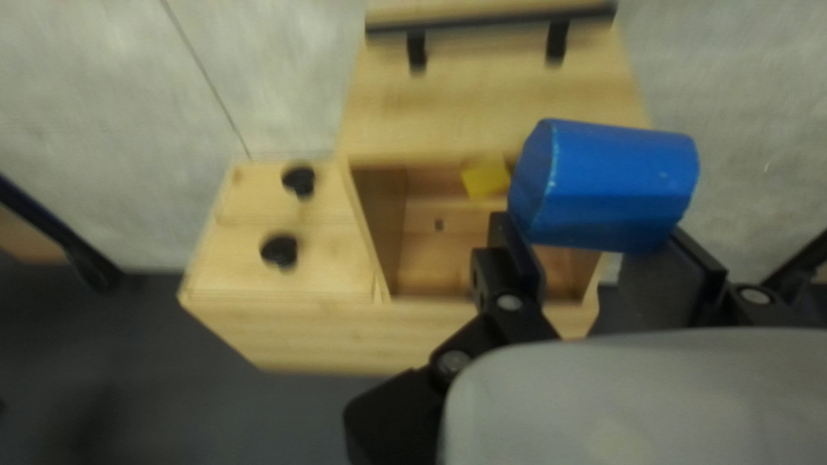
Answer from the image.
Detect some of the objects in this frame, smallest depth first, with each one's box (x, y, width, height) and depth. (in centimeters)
wooden box: [180, 23, 468, 351], 38.5 cm
yellow block: [461, 158, 49, 40], 41.2 cm

